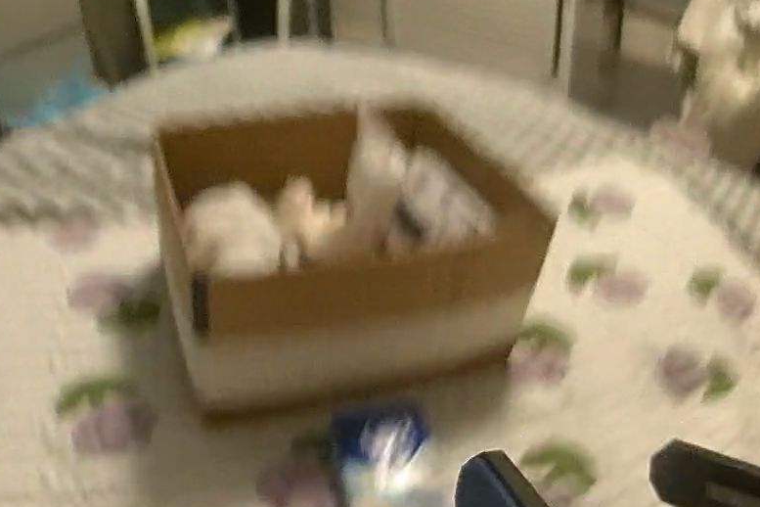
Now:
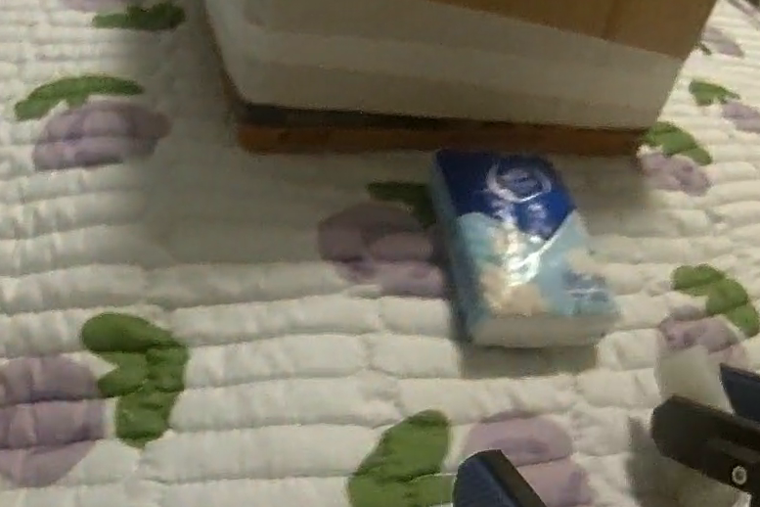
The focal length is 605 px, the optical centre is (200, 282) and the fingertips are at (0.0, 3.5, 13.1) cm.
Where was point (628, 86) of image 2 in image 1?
[482, 323]
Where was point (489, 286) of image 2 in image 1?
out of view
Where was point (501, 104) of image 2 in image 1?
[378, 368]
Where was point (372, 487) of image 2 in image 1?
out of view
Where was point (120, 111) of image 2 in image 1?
[125, 409]
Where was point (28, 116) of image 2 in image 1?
[65, 414]
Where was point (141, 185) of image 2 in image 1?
[144, 461]
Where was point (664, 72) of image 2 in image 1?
[513, 302]
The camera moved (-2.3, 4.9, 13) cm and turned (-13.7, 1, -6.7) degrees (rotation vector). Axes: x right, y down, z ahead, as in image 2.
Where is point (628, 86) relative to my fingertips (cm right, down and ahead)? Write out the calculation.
Match in image 1: (482, 323)
Lens distortion: too large to triangulate
Depth by eye ≈ 20.2 cm
Right of the camera ≈ 18.4 cm
Down from the camera ≈ -8.4 cm
Offset = (right, down, depth) - fingertips = (18.4, -8.4, 20.2) - (0.0, 3.5, 13.1) = (18.4, -11.9, 7.1) cm
If I closed now, would that point be between the fingertips? no
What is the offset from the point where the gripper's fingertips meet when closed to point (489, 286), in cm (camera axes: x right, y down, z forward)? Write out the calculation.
Match in image 1: out of view, so can't triangulate
Depth by eye ≈ 16.4 cm
Right of the camera ≈ 8.5 cm
Down from the camera ≈ 0.1 cm
Offset = (right, down, depth) - fingertips = (8.5, 0.1, 16.4) - (0.0, 3.5, 13.1) = (8.5, -3.4, 3.3) cm
If I closed now, would that point be between the fingertips? no
